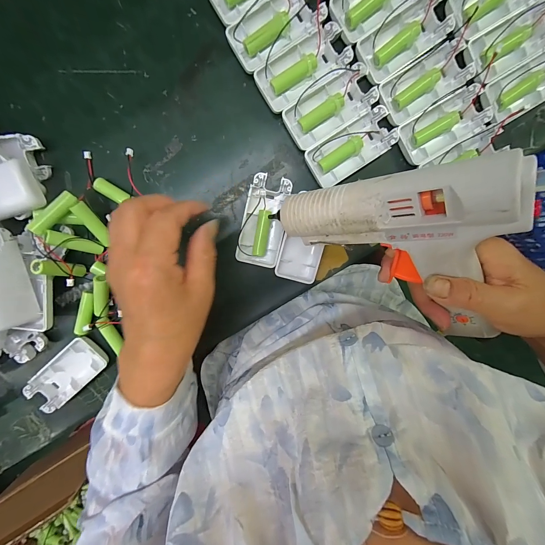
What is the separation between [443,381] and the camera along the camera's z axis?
0.189 metres

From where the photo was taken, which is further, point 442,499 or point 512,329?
point 512,329

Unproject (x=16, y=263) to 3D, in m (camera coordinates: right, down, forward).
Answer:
(-0.251, -0.008, 0.268)

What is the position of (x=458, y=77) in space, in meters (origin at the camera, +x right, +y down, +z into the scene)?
(0.190, -0.199, 0.279)

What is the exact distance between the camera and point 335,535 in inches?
5.77

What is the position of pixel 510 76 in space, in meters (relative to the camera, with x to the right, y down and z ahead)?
(0.235, -0.194, 0.270)

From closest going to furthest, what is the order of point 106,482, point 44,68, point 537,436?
point 537,436 < point 106,482 < point 44,68

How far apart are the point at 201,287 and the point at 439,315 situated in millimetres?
202

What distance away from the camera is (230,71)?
0.916 ft

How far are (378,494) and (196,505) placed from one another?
0.400 ft

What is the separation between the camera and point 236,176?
0.296 metres

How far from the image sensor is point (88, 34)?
0.273 m

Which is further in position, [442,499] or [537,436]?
[537,436]

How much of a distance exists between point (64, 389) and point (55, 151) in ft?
0.882

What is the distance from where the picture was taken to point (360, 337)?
0.711 ft

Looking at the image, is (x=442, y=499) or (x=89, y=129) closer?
(x=442, y=499)

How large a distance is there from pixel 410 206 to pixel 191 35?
0.275 meters

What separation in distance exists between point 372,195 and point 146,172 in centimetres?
23.4

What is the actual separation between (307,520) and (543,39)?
464mm

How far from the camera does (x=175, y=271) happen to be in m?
0.193

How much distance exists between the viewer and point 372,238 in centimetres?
21.9

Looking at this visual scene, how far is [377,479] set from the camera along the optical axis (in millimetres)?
157

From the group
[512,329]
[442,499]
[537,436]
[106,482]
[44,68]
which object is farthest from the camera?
[44,68]
